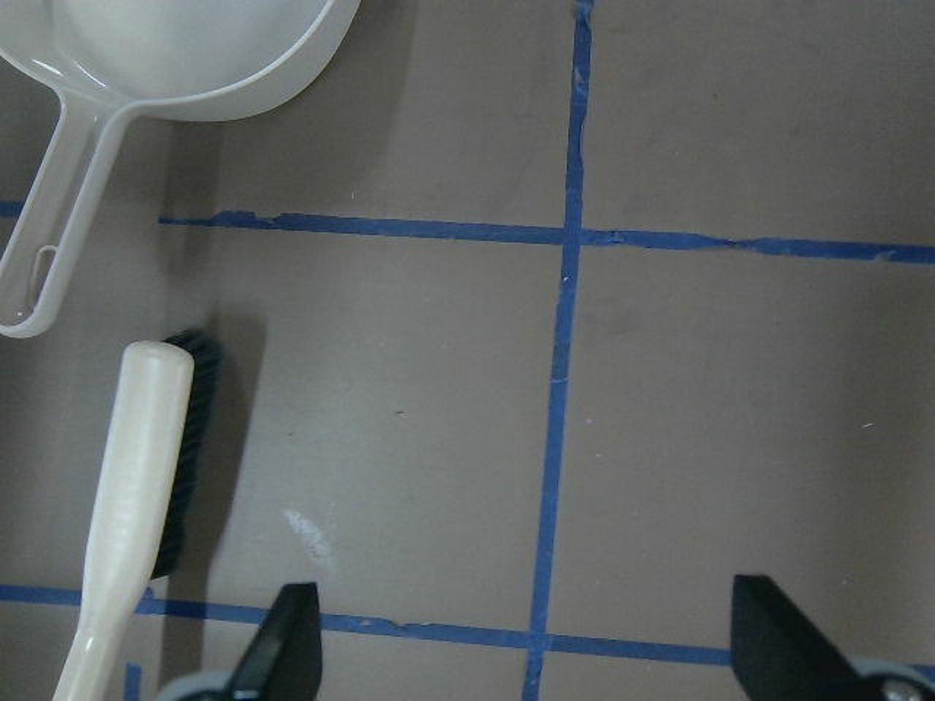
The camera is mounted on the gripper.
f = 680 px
Q1. With the brush handle at (148, 422) as the reference, is the pan handle at (40, 256) down or up on screen?
a) down
b) up
A1. b

Q2. Is the gripper located right or left of the pan handle at (40, 256) in the camera view?
a) left
b) right
A2. b

Q3. Along the gripper's pointing axis, does a displacement of 3.7 inches leave the fingertips short of the plane level with the brush handle at (148, 422)?
a) No
b) Yes
A3. b

Q4. With the wrist camera held in place, toward which side should the brush handle at (148, 422) be moved to centre it horizontally in the image?
a) left
b) right
A4. b

